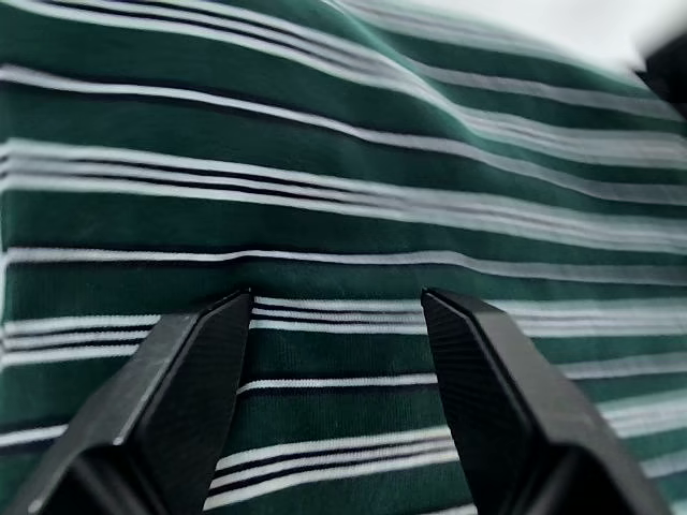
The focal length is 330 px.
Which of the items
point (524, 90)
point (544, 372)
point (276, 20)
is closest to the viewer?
point (544, 372)

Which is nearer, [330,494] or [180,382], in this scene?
[180,382]

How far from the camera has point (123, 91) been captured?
8.9cm

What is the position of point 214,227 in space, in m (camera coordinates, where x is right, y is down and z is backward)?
(-0.037, -0.014, -0.095)

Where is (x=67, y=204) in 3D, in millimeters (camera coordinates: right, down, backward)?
(-71, -19, -84)

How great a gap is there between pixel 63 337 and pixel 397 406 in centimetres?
9.4

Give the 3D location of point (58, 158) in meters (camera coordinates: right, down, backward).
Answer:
(-0.074, -0.031, -0.085)

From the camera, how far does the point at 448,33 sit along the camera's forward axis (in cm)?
13.8

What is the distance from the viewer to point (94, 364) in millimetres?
82

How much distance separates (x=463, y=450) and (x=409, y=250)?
0.07 m

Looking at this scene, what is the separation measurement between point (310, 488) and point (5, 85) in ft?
0.44

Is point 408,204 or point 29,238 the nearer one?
point 29,238

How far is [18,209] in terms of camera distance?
0.259ft

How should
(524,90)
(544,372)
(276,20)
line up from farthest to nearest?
(524,90)
(276,20)
(544,372)

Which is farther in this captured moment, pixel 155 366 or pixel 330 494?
pixel 330 494

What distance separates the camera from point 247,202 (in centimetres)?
9.9

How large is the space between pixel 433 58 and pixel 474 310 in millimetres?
118

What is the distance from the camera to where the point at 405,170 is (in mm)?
118

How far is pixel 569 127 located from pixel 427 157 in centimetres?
8.4

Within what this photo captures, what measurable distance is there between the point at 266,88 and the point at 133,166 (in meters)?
0.05

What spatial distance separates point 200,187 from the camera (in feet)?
0.31

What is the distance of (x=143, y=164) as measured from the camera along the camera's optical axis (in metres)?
0.09

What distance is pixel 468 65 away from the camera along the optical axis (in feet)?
0.47
